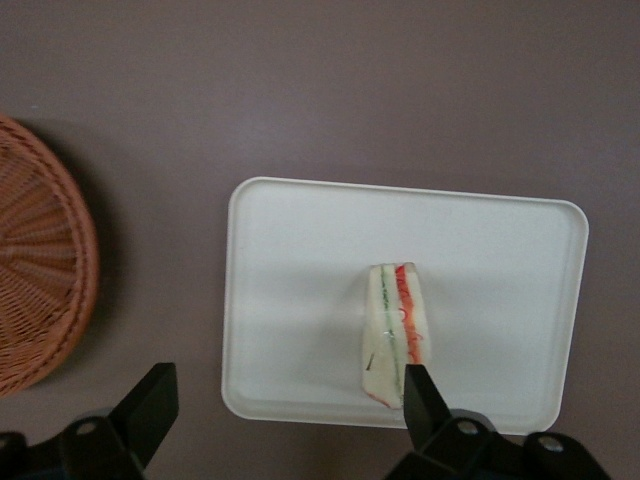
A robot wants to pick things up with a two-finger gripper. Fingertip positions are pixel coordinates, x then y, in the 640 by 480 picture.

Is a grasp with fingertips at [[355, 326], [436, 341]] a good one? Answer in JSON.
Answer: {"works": true}

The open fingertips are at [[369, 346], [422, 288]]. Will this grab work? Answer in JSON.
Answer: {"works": false, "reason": "finger_hits_object"}

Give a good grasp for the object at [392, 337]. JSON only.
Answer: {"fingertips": [[355, 329], [435, 337]]}

